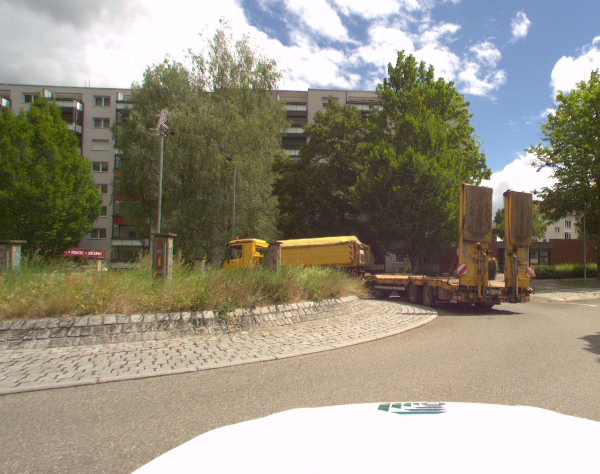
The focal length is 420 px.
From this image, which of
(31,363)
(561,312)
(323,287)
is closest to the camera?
(31,363)

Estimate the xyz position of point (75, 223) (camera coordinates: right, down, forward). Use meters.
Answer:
(-11.13, -0.63, 25.64)

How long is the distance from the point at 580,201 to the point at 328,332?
25599 millimetres

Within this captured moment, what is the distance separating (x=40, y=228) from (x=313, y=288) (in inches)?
804

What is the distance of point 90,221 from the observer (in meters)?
27.0

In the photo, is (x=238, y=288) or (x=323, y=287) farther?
(x=323, y=287)

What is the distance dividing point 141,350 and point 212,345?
932 mm

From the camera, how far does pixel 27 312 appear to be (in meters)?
7.83

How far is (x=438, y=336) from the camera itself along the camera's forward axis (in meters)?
7.27

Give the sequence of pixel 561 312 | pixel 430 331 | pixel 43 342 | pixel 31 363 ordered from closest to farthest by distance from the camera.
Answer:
pixel 31 363 → pixel 43 342 → pixel 430 331 → pixel 561 312

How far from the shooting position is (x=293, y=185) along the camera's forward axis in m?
28.8

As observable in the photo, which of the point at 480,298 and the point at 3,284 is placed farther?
the point at 480,298

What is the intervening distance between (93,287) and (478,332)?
6939 mm

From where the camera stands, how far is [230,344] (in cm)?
679

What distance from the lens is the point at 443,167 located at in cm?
2318

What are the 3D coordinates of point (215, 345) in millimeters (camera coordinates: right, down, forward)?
(-1148, 1609, 6696)

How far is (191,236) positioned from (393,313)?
77.6 feet

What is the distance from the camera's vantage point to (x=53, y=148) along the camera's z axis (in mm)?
25057

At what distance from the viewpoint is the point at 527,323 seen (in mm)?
8678

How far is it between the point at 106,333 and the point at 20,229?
20311 mm

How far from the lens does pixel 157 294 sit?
831 centimetres

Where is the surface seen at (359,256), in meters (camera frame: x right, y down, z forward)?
(3.04, 0.91, 20.14)

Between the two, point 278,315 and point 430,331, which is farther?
point 278,315
